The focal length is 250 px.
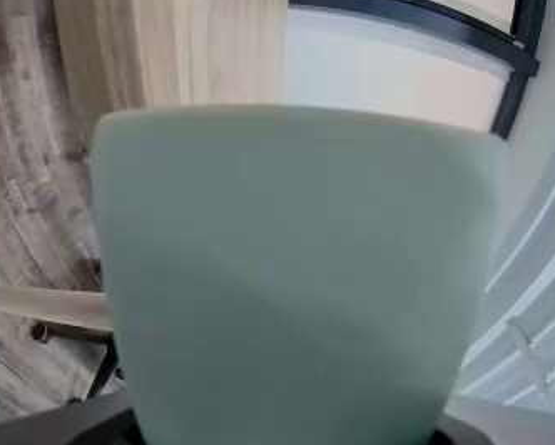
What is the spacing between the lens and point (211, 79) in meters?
0.132

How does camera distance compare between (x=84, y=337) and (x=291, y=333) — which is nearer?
(x=291, y=333)

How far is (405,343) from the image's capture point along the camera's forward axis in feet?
0.189

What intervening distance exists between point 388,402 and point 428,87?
3.903 feet

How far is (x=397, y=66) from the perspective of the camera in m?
0.877

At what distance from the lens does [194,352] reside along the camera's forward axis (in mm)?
57

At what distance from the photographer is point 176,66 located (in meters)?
0.091

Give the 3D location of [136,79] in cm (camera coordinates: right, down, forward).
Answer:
(-4.5, -4.8, 7.2)

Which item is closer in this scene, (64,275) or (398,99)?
(64,275)

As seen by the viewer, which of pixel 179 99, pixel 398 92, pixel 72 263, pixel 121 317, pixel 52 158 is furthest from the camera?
pixel 398 92

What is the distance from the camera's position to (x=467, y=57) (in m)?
0.804

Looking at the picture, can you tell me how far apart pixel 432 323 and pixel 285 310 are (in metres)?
0.040

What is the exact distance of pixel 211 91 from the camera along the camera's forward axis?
135 millimetres

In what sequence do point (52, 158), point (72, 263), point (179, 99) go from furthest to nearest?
point (72, 263) > point (52, 158) > point (179, 99)

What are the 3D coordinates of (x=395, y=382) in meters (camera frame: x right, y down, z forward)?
(0.033, 0.044, 0.058)

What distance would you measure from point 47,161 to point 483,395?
2.181 meters

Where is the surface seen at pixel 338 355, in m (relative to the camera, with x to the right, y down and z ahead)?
(0.016, 0.033, 0.057)

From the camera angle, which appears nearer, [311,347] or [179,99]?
[311,347]

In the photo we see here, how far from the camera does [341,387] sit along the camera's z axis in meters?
0.058

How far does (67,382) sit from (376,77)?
1696mm

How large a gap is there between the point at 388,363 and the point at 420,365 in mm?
10

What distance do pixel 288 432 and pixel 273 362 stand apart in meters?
0.026

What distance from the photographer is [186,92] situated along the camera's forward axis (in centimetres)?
10.5
